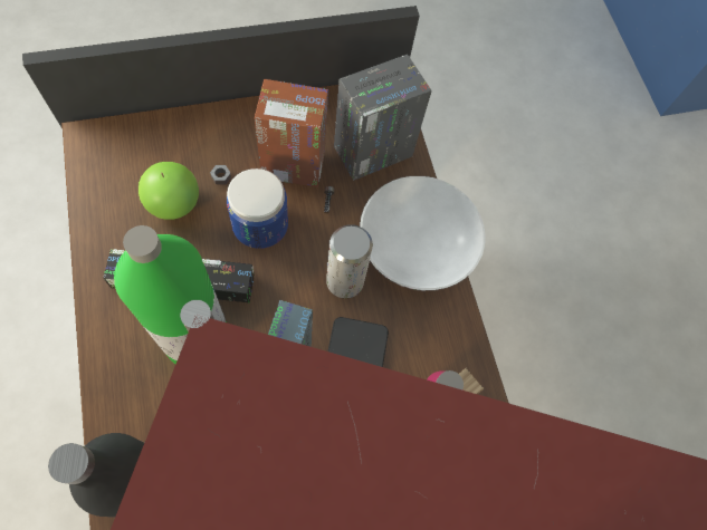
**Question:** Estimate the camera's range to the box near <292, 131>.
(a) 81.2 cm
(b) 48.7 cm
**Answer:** (a)

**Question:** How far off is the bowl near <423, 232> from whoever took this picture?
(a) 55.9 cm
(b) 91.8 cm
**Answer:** (b)

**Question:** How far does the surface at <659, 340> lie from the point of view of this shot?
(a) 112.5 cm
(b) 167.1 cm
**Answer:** (b)

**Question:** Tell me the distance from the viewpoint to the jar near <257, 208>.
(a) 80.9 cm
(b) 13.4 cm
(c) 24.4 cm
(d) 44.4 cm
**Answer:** (a)

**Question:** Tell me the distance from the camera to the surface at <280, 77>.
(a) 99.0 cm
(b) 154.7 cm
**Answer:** (a)

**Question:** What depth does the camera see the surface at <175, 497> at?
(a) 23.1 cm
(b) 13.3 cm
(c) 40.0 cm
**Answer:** (a)

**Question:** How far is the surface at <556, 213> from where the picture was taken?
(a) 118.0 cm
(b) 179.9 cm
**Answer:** (b)

